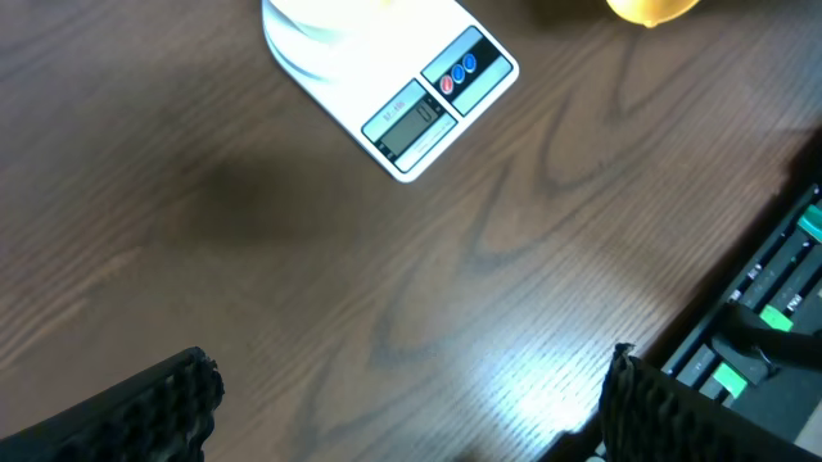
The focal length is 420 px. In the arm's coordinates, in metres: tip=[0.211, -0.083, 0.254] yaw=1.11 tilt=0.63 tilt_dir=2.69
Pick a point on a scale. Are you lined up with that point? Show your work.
Scale: at (409, 77)
Where the gripper would land if lowered straight down: (412, 324)
Gap right in the image ≈ -0.006 m
Gap up in the image ≈ 0.209 m
Image right, in the arm's axes = (cos(yaw), sin(yaw)) = (cos(1.11), sin(1.11)) = (0.445, 0.896)
Image up, in the arm's axes = (-sin(yaw), cos(yaw)) = (-0.896, 0.445)
Move = gap right × image right + gap up × image up = -0.006 × (0.445, 0.896) + 0.209 × (-0.896, 0.445) = (-0.190, 0.088) m
Target = tip + move = (0.211, -0.083) + (-0.190, 0.088) = (0.021, 0.005) m
Length of the move = √((-0.190)² + 0.088²) = 0.209 m
Lined up (within 0.02 m)? 0.209 ≥ 0.02, so no
